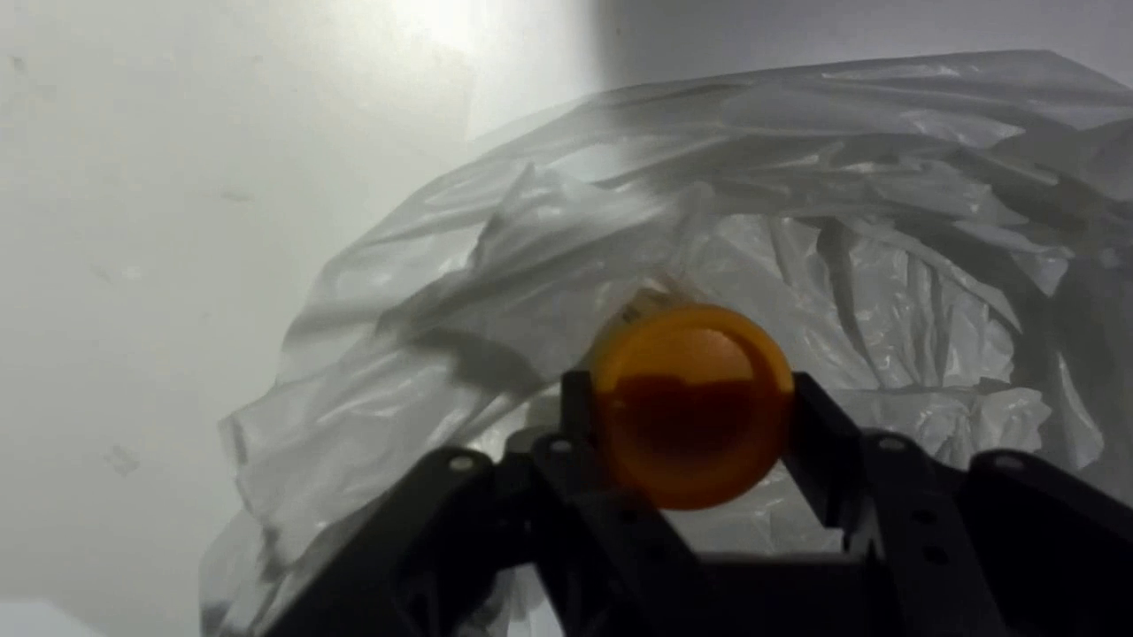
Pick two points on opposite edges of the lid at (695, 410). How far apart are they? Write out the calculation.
Physical size ~ 5.1 cm
Edge pixels: (681, 303), (708, 507)
Size in pixels = sqrt((708 - 681)**2 + (507 - 303)**2) = 206 px
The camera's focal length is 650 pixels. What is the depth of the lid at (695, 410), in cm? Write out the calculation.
Distance from the camera = focal length * physical size / size in pixels = 650 * 5.1 / 206 = 16.1 cm
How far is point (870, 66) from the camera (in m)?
0.192
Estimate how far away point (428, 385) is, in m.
0.149
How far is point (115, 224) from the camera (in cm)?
20.2
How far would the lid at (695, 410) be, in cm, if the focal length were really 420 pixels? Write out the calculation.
Distance from the camera = focal length * physical size / size in pixels = 420 * 5.1 / 206 = 10.4 cm
